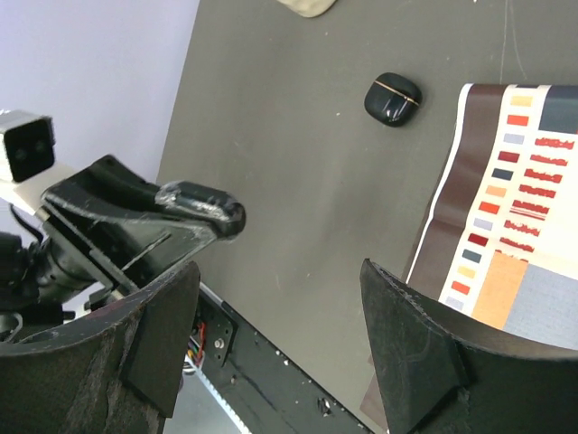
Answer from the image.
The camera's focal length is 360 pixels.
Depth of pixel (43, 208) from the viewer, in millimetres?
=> The camera is 249 mm from pixel (43, 208).
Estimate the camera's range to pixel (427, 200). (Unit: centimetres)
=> 31.9 cm or so.
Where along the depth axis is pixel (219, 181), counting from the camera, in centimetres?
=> About 54.7 cm from the camera.
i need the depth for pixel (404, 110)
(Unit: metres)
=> 0.322 m.
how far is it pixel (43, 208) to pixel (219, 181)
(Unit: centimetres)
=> It comes to 31.0 cm.
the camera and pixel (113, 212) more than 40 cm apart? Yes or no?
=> no
